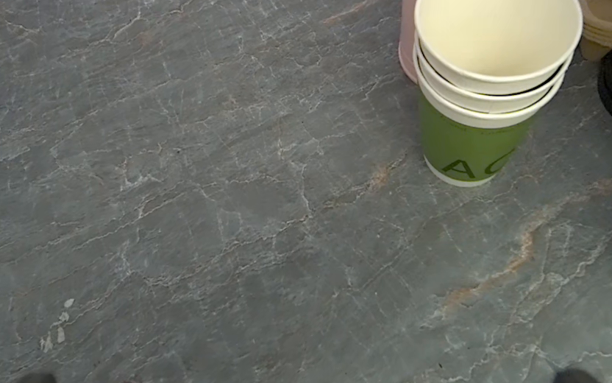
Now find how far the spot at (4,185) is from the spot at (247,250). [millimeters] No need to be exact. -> about 235 mm
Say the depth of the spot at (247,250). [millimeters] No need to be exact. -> about 386 mm
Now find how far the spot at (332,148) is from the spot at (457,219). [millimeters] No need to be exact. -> about 111 mm
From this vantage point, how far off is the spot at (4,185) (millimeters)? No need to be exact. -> about 438 mm
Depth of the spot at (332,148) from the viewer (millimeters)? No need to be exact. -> about 415 mm
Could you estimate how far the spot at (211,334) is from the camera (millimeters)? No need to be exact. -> about 364 mm
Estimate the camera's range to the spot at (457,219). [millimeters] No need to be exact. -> about 377 mm
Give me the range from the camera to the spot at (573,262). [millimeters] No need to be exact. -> about 354 mm
